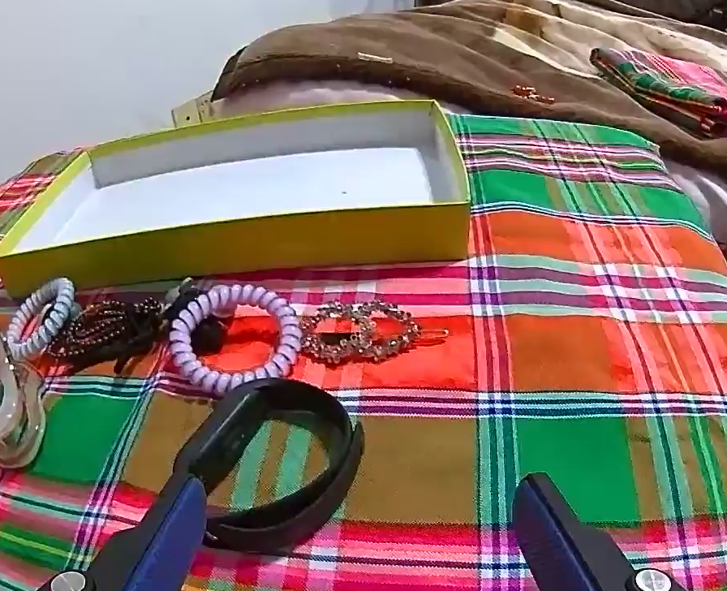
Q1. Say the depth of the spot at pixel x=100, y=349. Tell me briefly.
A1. Its depth is about 21.0 cm.

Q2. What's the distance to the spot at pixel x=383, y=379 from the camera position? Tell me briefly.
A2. Maybe 18.9 cm.

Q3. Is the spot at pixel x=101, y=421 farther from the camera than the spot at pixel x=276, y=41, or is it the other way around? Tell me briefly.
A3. The spot at pixel x=276, y=41 is further away.

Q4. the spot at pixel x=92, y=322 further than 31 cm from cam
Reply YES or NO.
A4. NO

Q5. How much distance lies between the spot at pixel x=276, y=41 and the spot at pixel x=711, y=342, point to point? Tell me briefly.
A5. Best guess: 58.8 cm.

